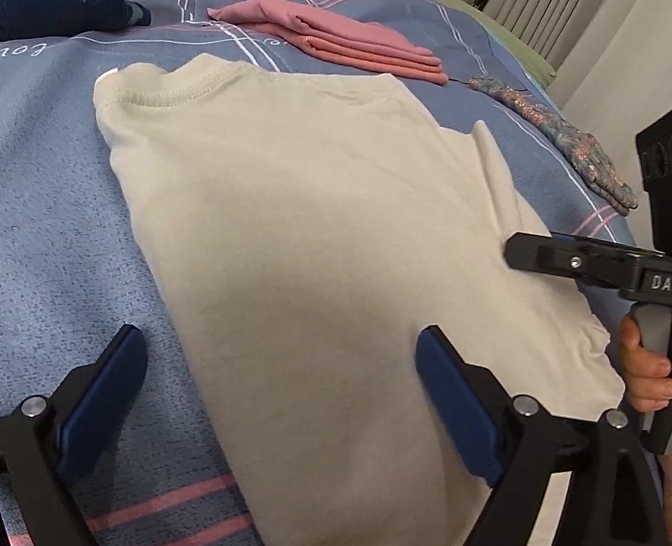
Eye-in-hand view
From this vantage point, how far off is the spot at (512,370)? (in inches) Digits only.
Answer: 6
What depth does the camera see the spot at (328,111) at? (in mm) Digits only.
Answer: 198
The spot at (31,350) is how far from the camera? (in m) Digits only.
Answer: 0.08
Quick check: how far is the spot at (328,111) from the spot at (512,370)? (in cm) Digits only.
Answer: 17
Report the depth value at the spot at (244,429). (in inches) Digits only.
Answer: 4
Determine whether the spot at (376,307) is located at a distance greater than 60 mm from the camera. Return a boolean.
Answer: True
